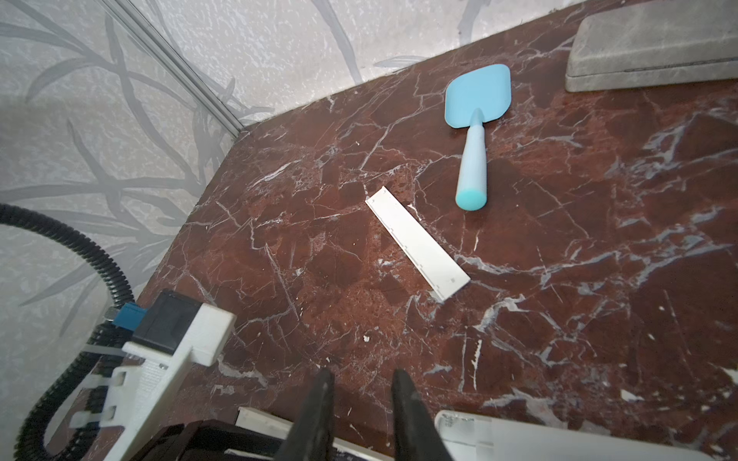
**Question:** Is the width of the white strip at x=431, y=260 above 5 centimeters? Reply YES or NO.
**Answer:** NO.

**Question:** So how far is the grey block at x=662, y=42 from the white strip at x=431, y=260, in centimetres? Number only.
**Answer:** 24.4

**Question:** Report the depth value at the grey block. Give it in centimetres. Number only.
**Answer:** 20.8

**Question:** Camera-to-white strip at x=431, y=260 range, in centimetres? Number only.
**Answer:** 24.2

